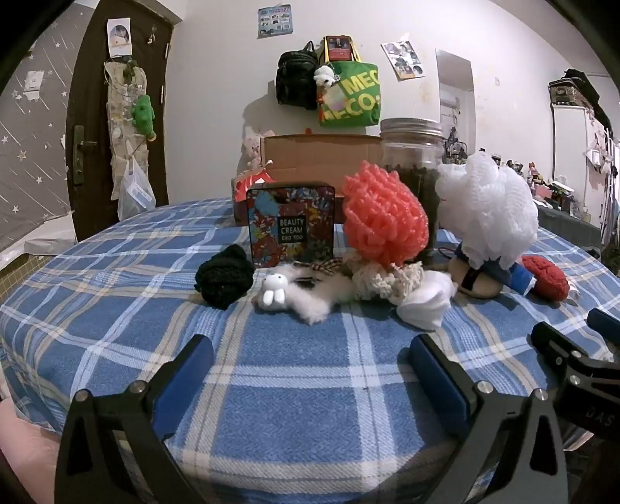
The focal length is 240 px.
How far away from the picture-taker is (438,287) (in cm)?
13.6

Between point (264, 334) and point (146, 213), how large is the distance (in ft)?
1.813

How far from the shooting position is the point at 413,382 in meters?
0.094

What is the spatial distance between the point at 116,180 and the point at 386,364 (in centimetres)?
127.5

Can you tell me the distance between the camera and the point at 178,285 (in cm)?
17.1

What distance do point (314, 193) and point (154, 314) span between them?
0.484 feet

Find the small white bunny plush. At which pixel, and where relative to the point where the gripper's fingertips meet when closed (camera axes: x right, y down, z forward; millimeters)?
(273, 293), offset (-22, -20, 11)

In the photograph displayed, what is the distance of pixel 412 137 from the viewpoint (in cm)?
15.1

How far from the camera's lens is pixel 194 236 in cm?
27.9

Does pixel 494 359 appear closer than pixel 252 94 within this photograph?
Yes

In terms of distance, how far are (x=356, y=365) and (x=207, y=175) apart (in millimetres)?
1510

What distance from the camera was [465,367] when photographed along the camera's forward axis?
0.317ft

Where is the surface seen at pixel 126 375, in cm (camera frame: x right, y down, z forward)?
(-9.6, 5.6, 8.7)

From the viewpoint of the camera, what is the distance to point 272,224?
0.183 meters

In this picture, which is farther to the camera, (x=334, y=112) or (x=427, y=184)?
(x=334, y=112)

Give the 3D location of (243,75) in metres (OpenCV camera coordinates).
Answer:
(-0.400, -1.146, 1.019)

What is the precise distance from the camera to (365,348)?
11.7cm
